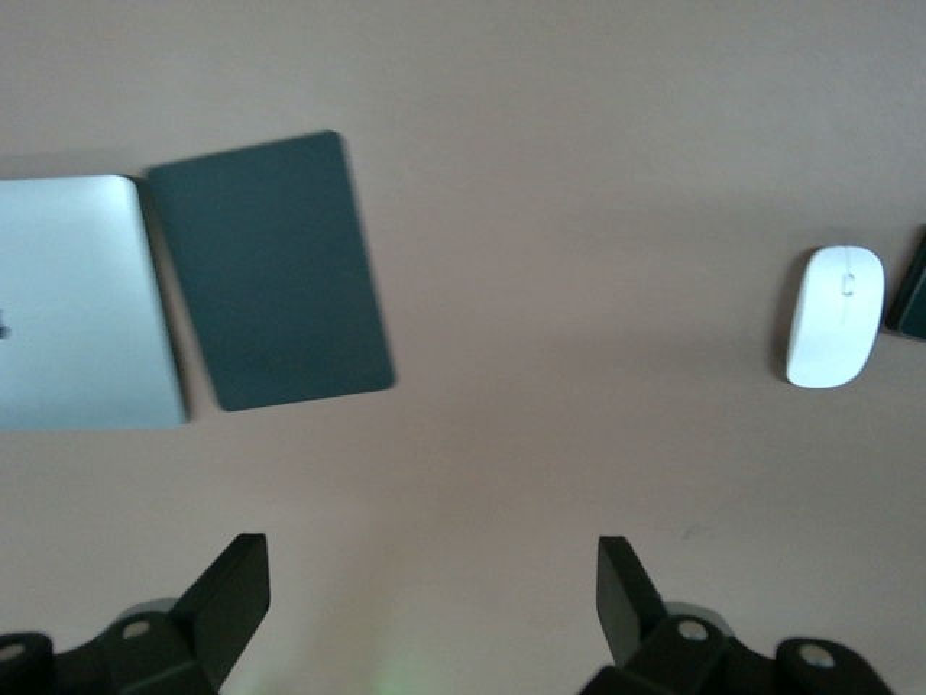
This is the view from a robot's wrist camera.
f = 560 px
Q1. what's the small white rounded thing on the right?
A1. a computer mouse

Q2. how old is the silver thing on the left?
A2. Can't tell its age from a photo.

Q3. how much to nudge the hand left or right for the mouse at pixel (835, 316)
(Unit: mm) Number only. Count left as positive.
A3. -285

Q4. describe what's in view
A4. A pale flat surface with a silver laptop partly in view, a dark rounded rectangular mat, a white computer mouse, and part of a dark object at the right edge, with black gripper fingers at the bottom.

